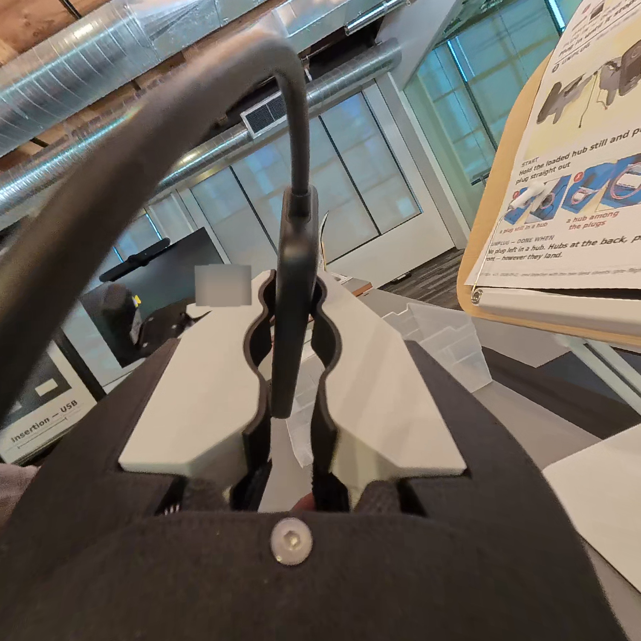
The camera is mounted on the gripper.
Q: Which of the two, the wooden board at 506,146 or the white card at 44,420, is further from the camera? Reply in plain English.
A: Of the wooden board at 506,146 and the white card at 44,420, the one farther from the camera is the white card.
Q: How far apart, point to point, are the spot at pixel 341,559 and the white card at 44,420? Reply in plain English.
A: The estimated distance from the white card at 44,420 to the spot at pixel 341,559 is 85.9 centimeters.
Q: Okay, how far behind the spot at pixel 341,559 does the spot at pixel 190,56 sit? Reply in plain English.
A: Subtracting the depth of the spot at pixel 341,559 from that of the spot at pixel 190,56 gives 294.0 centimeters.
